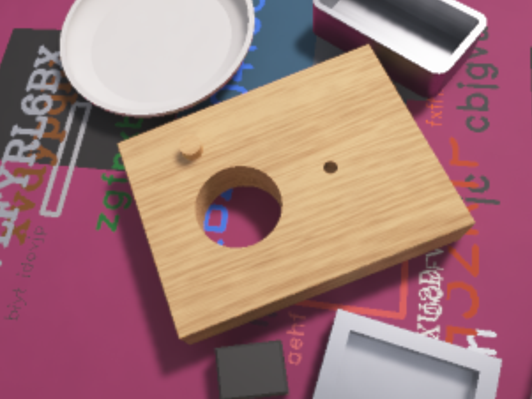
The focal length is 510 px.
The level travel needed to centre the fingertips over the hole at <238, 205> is 10.9 cm.
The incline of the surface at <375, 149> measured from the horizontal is 0 degrees.
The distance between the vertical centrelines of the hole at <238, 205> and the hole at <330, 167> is 5.3 cm.
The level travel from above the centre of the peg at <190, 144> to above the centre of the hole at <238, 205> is 4.3 cm.
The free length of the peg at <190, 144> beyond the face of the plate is 0.7 cm.
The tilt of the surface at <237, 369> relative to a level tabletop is 0 degrees.
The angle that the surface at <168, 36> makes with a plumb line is 90 degrees.
